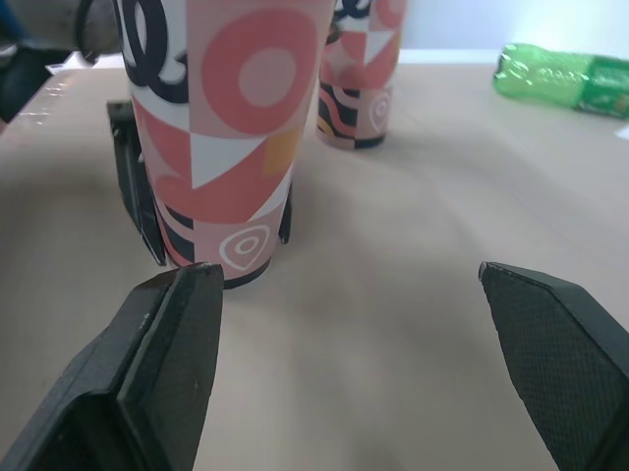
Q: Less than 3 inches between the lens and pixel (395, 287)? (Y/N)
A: N
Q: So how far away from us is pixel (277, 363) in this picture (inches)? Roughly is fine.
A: Approximately 6 inches
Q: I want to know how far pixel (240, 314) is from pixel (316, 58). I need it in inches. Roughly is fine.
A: Approximately 4 inches
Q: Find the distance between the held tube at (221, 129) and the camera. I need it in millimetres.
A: Approximately 116 millimetres
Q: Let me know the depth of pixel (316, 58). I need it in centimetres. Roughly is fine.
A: Approximately 12 centimetres
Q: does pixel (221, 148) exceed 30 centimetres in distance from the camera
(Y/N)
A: N
